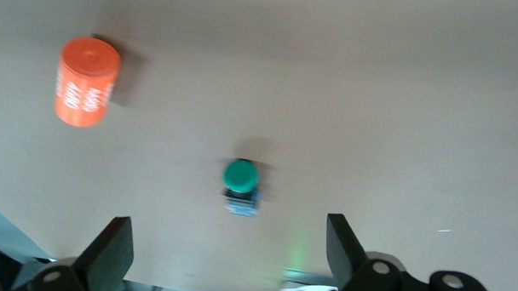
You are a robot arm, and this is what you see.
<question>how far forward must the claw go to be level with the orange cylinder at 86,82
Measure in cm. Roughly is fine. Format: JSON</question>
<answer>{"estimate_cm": 12}</answer>
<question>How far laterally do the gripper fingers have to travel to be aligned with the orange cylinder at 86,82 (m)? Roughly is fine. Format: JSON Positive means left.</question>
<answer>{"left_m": 0.13}</answer>
